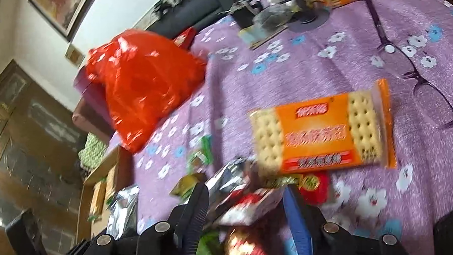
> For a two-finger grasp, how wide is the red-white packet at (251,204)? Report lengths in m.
0.020 m
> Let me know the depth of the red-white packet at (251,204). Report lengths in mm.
144 mm
